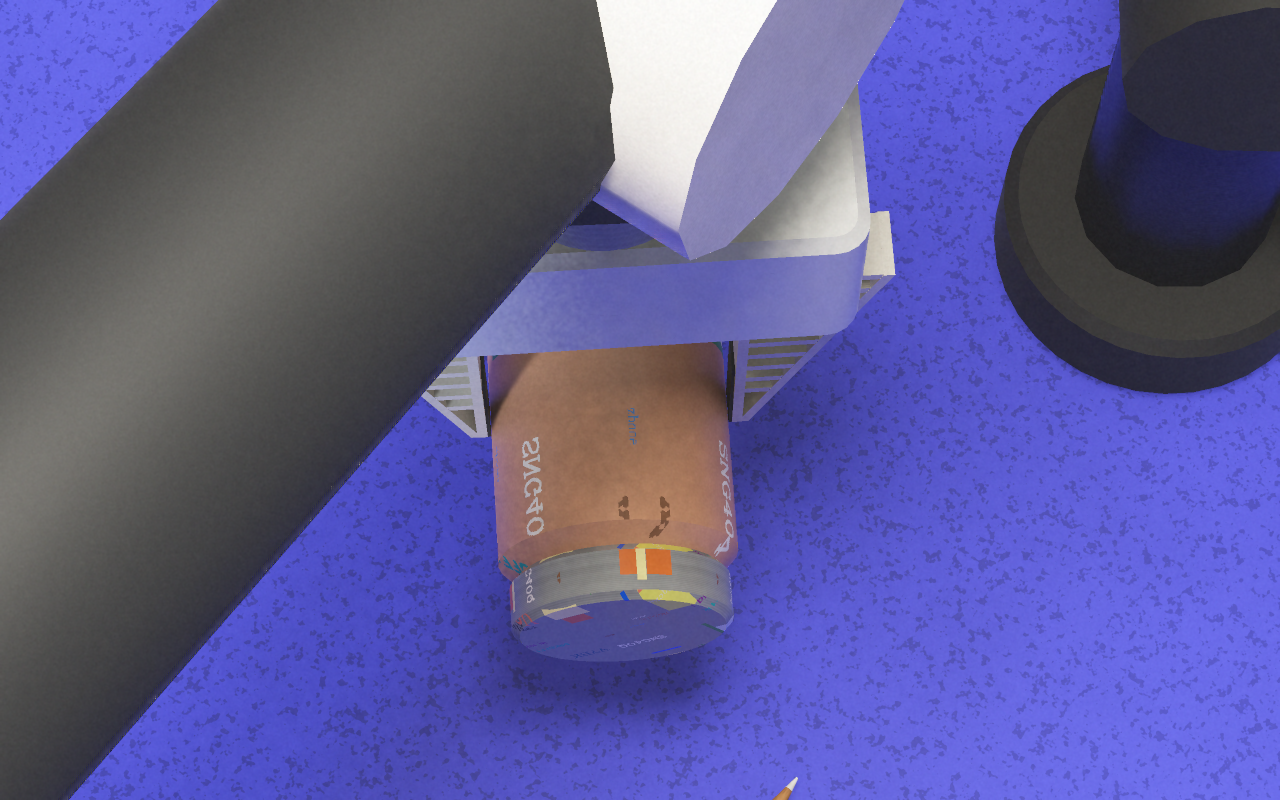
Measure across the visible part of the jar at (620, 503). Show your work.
Actual size ≈ 6.2 cm
Edge pixels: (496, 511), (733, 497)
Apparent size = √((733 − 496)² + (511 − 497)²) = 237 px
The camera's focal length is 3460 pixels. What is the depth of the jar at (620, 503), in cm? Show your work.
Distance = focal length × actual size / apparent size = 3460 × 6.2 / 237 = 90.5 cm
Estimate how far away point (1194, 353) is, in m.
1.04
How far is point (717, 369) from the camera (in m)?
0.92
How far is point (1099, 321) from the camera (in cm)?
104.4
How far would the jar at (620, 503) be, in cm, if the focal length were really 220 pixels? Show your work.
Distance = focal length × actual size / apparent size = 220 × 6.2 / 237 = 5.8 cm
